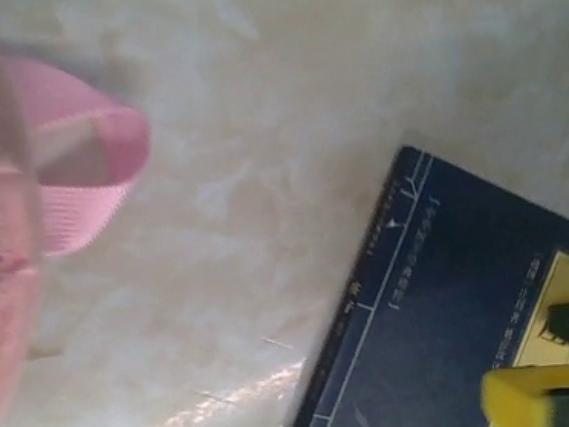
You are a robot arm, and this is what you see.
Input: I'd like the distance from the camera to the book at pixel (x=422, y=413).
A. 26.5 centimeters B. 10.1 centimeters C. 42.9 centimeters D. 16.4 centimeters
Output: A
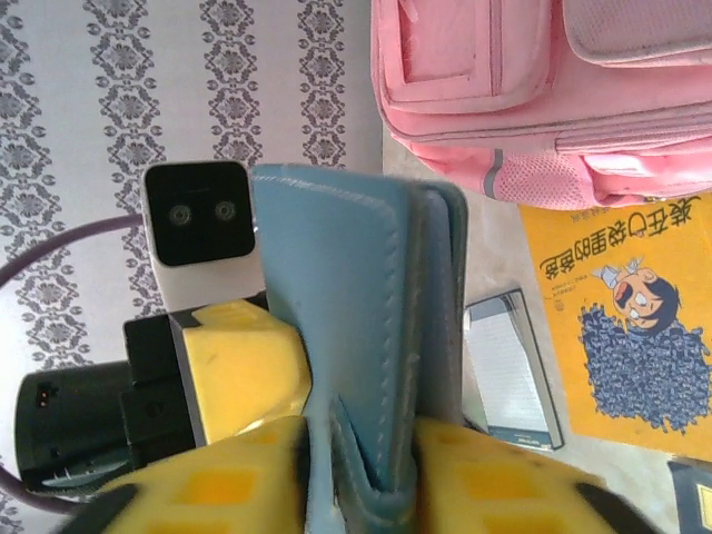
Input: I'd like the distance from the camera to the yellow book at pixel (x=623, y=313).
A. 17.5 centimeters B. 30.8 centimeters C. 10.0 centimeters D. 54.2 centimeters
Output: B
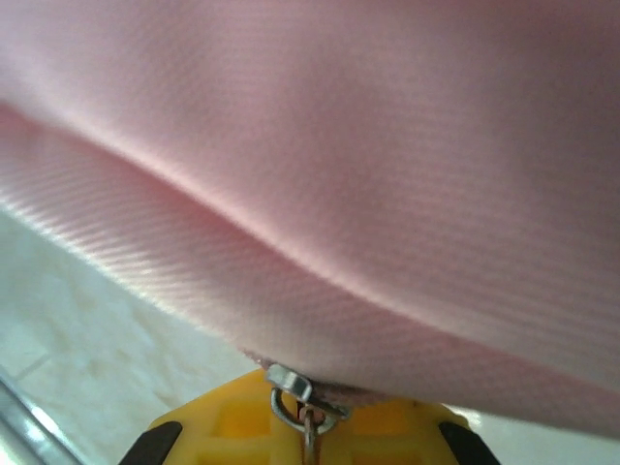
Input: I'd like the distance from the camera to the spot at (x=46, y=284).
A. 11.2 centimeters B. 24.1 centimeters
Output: B
